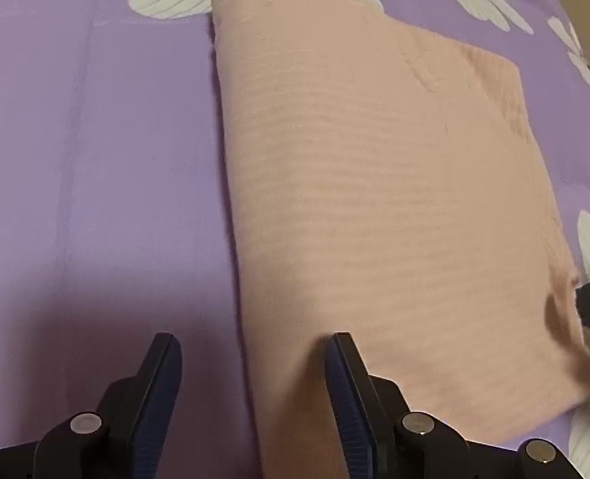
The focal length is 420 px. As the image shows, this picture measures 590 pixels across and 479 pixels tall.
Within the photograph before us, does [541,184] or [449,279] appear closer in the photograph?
[449,279]

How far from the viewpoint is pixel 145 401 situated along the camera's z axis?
8.1 cm

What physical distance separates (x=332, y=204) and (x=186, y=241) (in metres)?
0.054

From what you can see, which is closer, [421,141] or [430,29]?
[421,141]

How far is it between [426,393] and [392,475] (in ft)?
0.227

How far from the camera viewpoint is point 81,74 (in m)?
0.167

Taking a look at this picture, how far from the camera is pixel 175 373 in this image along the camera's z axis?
10.3 cm

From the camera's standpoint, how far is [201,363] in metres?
0.135

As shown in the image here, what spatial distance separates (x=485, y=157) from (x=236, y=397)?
166 mm

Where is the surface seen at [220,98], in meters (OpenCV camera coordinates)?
(-0.034, -0.067, 0.190)

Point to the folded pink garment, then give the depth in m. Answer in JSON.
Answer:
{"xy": [381, 213], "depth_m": 0.154}

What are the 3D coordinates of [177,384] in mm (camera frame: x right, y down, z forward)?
(-30, 39, 104)

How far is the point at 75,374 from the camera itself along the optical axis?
4.55 inches

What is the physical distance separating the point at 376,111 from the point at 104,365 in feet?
0.478

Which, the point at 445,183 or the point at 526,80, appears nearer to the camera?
the point at 445,183

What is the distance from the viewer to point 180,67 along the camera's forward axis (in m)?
0.190

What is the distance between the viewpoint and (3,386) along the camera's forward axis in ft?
0.338

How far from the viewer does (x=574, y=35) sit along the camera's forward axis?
0.546m
